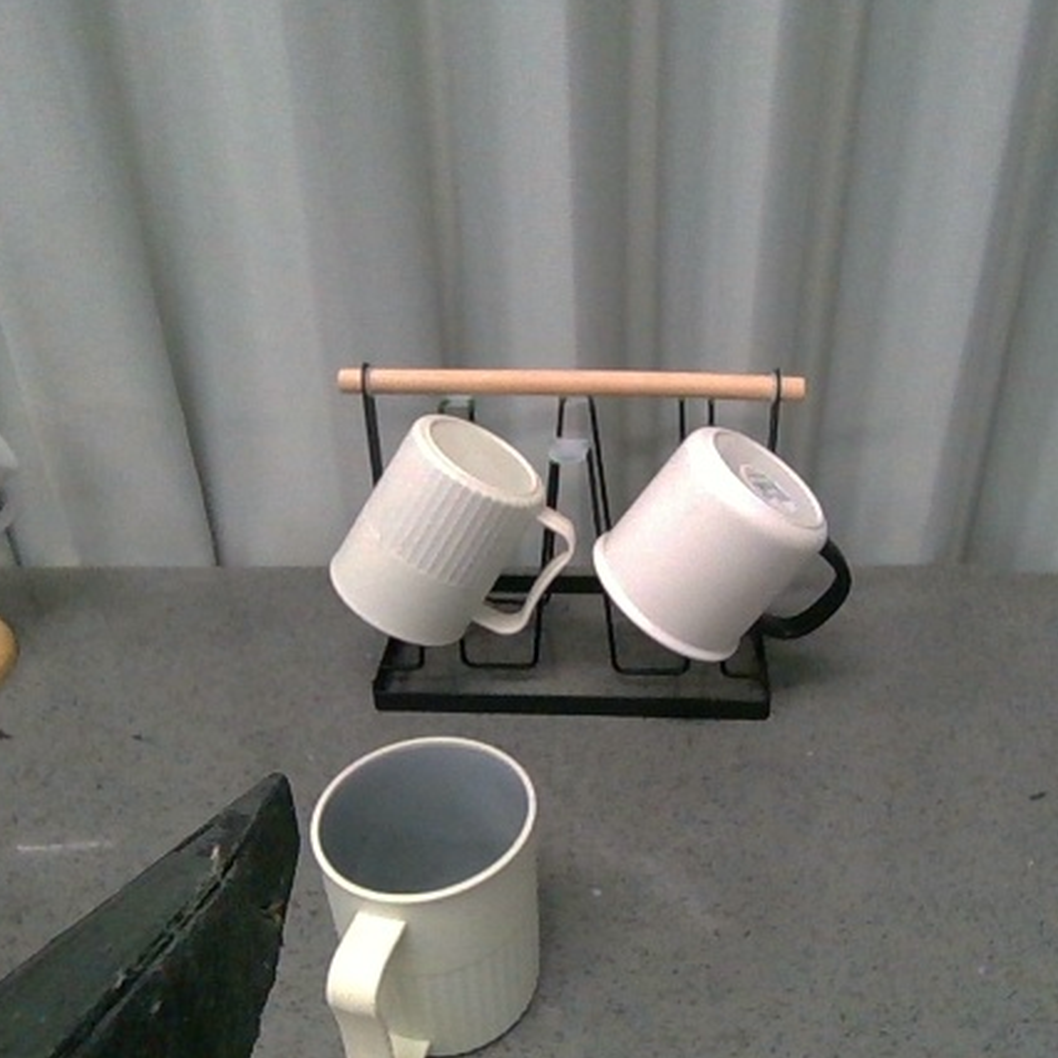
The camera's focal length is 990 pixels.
The width across the cup at (433, 930) works out to 3.0 inches.
The cup at (433, 930) has a depth from the camera of 13.2 inches.
The longest side of the cup at (433, 930) is approximately 4.7 inches.
